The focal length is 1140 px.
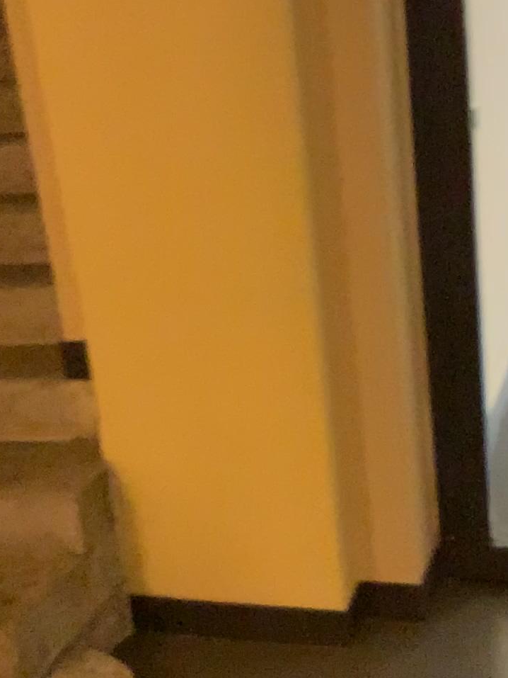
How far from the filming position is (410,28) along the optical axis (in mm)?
2400

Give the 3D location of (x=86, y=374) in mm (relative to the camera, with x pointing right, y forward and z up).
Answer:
(-381, 2595, -81)

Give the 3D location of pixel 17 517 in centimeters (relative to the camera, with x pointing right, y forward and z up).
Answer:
(-53, 256, -40)

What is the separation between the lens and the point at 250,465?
252cm

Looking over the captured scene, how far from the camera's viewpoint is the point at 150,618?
8.88ft

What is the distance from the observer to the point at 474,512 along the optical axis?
280cm

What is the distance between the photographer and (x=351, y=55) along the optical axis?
230 centimetres

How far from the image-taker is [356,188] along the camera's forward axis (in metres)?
2.38

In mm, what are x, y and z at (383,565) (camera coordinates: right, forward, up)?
(304, 2646, -529)

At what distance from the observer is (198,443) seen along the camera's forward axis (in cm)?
255

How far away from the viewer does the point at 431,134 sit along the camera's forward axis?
97.7 inches

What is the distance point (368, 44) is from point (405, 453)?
89 centimetres

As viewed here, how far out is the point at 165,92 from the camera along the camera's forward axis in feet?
7.61
